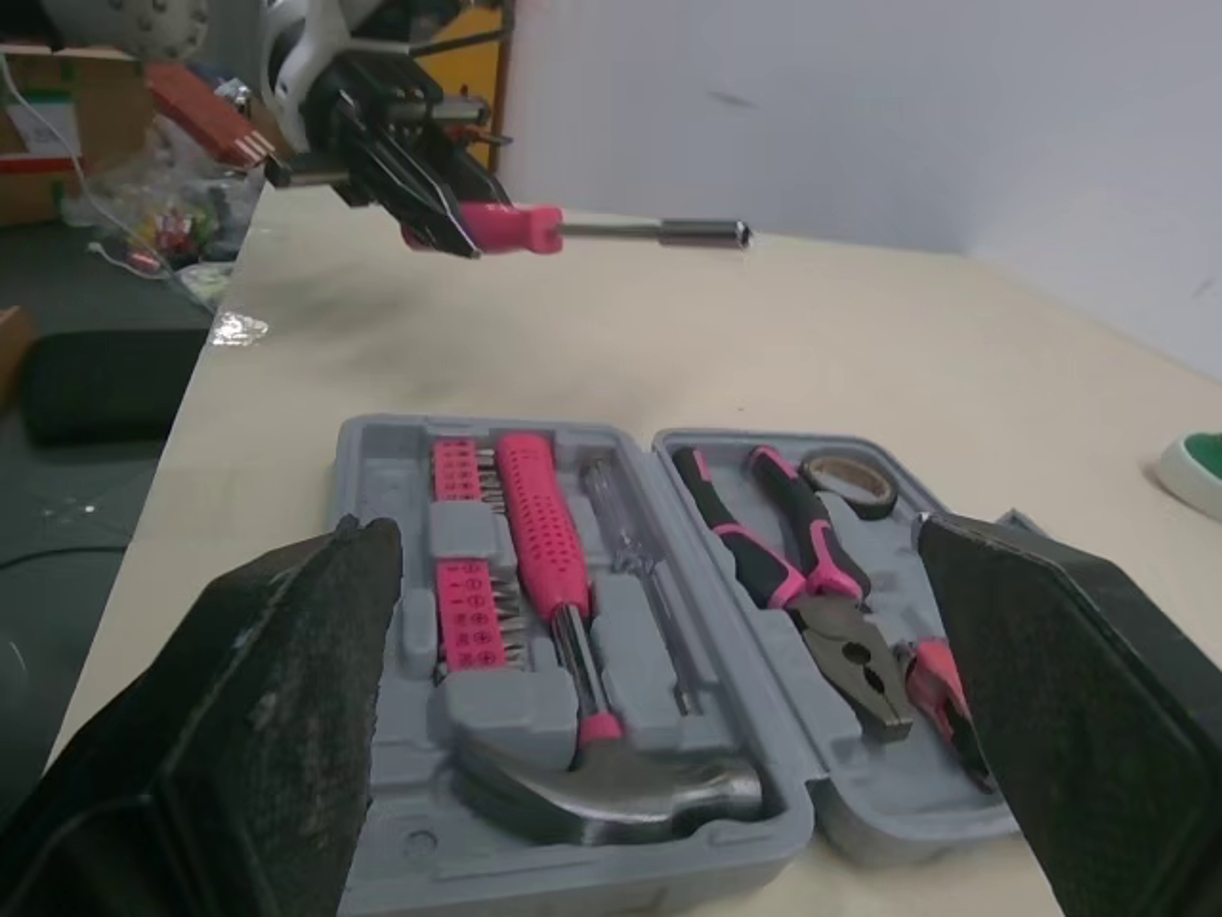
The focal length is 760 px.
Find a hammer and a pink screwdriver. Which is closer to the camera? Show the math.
Hammer: at (621, 793), depth: about 17.9 cm
Pink screwdriver: at (503, 230), depth: about 30.3 cm
Depths: 17.9 < 30.3
Closer: hammer
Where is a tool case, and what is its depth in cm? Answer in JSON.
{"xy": [898, 801], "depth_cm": 19.9}
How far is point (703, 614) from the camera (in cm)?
23.5
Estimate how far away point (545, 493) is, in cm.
27.6
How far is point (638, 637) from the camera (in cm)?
22.5
